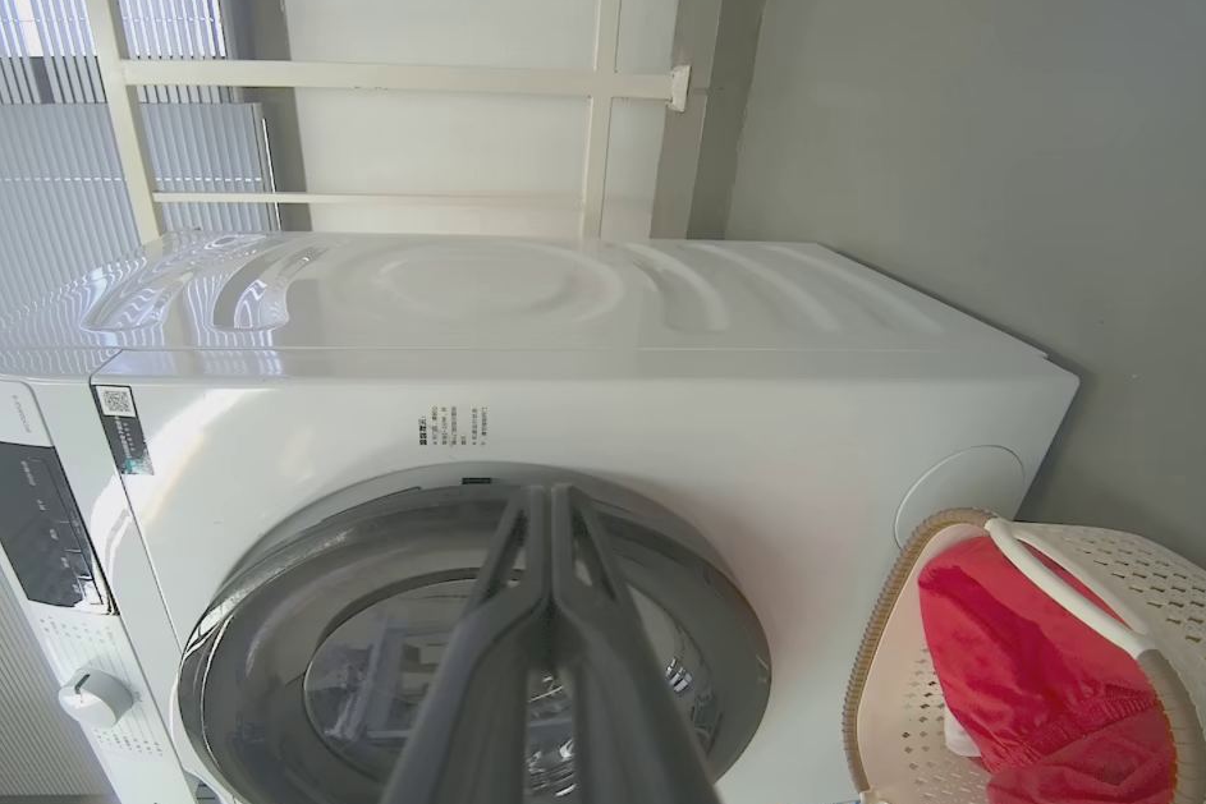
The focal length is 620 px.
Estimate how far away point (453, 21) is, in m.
1.03
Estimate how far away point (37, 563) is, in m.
0.43
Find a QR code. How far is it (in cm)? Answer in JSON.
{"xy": [113, 395], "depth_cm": 38.6}
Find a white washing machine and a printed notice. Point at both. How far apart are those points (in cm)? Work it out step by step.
White washing machine: at (250, 427), depth ≈ 40.8 cm
Printed notice: at (454, 427), depth ≈ 41.9 cm
Gap in the image plane ≈ 13.3 cm
Depth gap = 41.9 − 40.8 = 1.1 cm
Total distance = √(gap in the image plane² + depth gap²) = √(13.3² + 1.1²) = 13.3 cm
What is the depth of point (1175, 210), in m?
0.38
